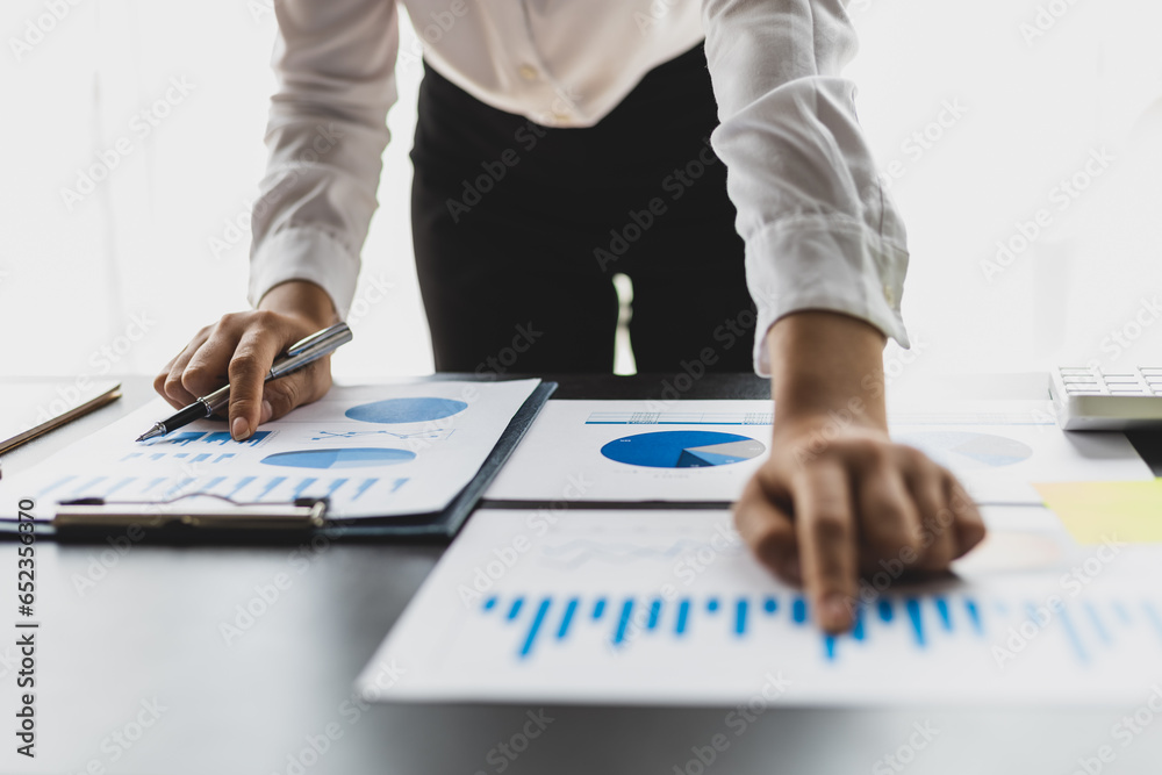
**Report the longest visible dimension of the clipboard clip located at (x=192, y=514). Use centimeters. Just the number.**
10.9

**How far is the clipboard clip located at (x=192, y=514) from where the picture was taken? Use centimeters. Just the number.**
58.2

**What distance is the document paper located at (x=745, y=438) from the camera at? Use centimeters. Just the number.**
66.7

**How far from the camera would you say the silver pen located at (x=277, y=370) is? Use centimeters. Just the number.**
73.0

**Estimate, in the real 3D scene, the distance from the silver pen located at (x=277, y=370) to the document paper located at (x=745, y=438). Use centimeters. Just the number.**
24.4

